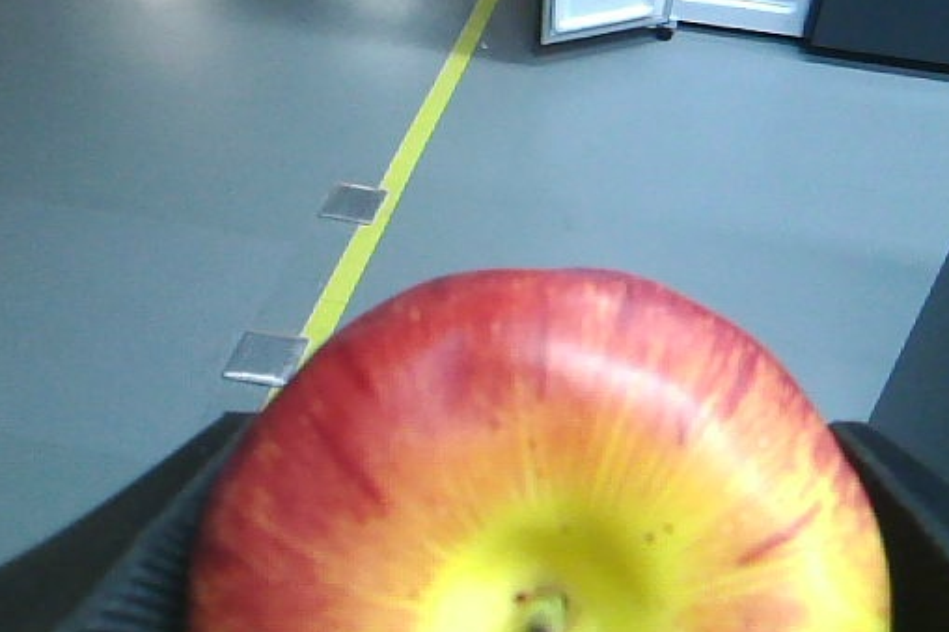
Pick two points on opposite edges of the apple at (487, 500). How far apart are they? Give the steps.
True span ≈ 6.6 cm
Edge pixels: (209, 500), (867, 500)
Span in pixels = 867 - 209 = 658 px
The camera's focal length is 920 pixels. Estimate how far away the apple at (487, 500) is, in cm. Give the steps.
Distance = focal length · true span / span in pixels = 920 · 6.6 / 658 = 9.2 cm
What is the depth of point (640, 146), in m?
2.145
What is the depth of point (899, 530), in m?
0.095
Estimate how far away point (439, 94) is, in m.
2.271
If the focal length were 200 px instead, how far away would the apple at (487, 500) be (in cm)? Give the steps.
Distance = focal length · true span / span in pixels = 200 · 6.6 / 658 = 2.0 cm
